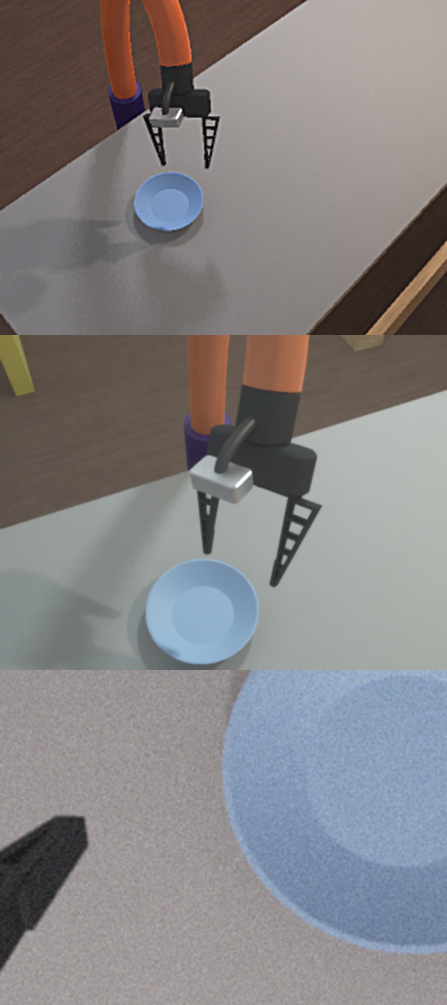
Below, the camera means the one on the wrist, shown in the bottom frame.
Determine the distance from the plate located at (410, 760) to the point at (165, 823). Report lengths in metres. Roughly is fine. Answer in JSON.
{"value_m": 0.12}

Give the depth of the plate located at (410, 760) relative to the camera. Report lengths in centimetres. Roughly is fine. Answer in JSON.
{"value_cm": 24}

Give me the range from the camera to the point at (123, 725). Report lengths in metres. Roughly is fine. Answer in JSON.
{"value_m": 0.28}

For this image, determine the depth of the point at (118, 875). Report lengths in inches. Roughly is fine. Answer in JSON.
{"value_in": 11}

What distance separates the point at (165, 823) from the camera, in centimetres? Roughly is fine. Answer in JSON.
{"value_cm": 27}

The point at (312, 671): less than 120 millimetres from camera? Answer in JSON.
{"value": false}

